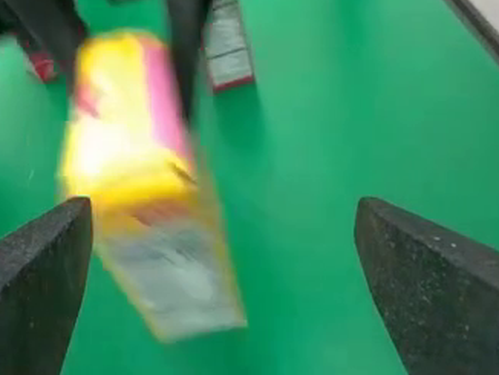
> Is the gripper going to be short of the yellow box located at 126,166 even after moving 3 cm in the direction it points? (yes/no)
yes
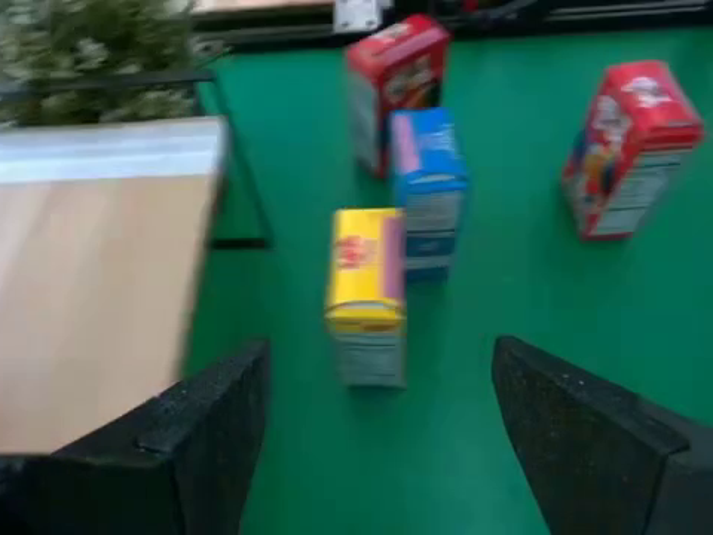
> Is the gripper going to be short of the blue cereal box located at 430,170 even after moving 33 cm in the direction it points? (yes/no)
no
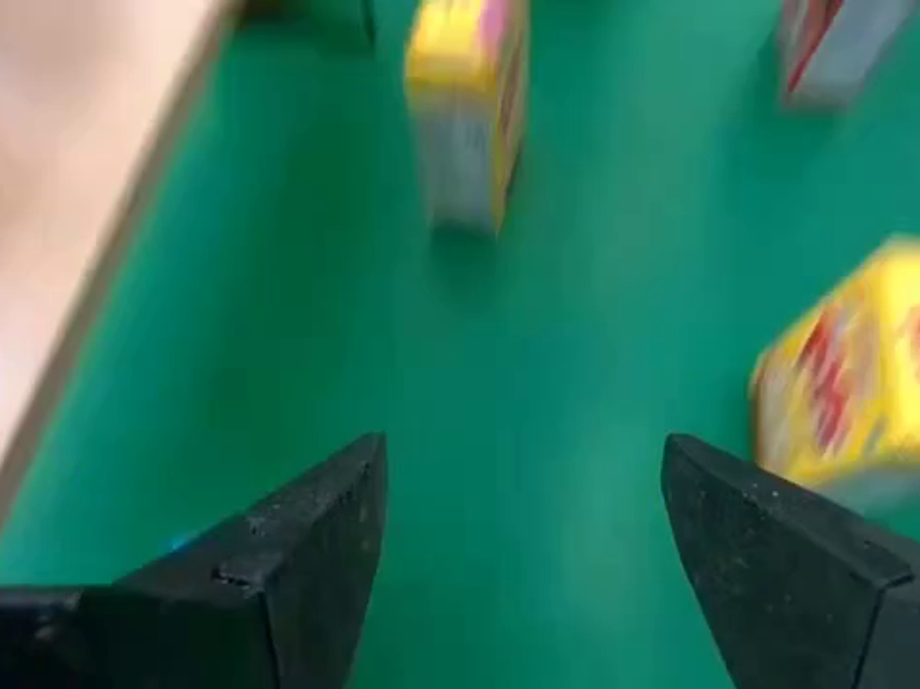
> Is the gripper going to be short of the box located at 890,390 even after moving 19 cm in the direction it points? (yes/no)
no
